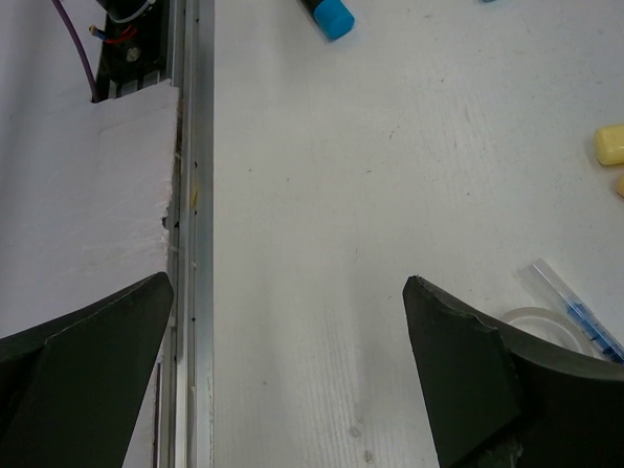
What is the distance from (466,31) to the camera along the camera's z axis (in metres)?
0.32

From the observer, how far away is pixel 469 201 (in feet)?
0.89

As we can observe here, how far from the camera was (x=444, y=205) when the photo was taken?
10.92 inches

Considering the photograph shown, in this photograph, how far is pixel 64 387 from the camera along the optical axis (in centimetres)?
8.3

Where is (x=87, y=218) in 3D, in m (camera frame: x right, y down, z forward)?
(-0.221, -0.015, 0.397)

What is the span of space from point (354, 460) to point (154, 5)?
497 millimetres

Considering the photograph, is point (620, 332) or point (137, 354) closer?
point (137, 354)

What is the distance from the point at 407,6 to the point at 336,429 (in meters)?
0.33

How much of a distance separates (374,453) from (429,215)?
0.15 metres

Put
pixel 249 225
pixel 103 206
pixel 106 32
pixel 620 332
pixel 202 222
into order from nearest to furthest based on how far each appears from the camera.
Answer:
1. pixel 620 332
2. pixel 249 225
3. pixel 202 222
4. pixel 103 206
5. pixel 106 32

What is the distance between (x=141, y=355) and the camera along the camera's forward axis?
124 mm

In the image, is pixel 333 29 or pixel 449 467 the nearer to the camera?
pixel 449 467

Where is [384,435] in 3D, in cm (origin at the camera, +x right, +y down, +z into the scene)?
(4.3, 11.9, 24.1)

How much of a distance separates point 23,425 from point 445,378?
9.6cm

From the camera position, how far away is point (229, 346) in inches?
11.67

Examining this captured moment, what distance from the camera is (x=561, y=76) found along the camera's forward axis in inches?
11.02

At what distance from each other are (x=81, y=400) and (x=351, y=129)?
277 mm

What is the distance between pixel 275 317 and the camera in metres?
0.29

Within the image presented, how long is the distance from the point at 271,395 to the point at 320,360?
1.63 inches

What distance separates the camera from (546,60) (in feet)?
0.94

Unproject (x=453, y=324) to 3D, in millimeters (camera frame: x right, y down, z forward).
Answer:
(36, 23, 104)

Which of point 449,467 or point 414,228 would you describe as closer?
point 449,467

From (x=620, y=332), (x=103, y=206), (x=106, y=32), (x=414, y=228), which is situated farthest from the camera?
(x=106, y=32)
